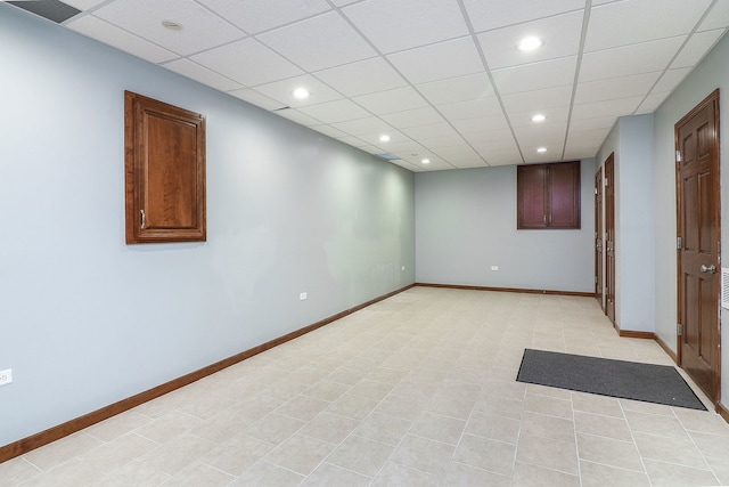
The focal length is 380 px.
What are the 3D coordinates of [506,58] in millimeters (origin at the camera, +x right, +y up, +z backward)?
(1140, 1483, -3016)

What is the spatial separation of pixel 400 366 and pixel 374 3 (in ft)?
10.2

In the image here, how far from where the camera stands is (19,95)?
7.75 feet

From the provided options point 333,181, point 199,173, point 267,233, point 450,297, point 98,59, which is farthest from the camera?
point 450,297

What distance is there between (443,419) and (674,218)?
3112mm

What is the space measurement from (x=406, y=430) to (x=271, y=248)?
2.63 m

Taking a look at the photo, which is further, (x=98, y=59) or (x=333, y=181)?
(x=333, y=181)

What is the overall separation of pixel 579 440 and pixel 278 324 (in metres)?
3.24

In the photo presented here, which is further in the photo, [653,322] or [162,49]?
[653,322]

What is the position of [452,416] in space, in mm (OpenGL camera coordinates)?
(651, -1277, -2768)

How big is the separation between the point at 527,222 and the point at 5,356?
26.8ft

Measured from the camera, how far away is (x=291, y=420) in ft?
8.98

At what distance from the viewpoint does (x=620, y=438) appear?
245 centimetres

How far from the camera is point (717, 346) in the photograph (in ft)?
9.15

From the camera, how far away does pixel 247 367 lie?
12.5ft

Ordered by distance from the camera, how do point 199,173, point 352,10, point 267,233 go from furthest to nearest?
1. point 267,233
2. point 199,173
3. point 352,10

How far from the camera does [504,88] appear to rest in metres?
3.64

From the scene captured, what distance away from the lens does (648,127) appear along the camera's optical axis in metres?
4.52

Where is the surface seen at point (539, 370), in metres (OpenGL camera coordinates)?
(1.71, -1.24, -3.67)

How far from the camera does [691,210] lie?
331 cm

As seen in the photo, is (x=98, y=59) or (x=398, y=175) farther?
(x=398, y=175)

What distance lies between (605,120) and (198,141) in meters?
4.81

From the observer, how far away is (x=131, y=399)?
2951mm
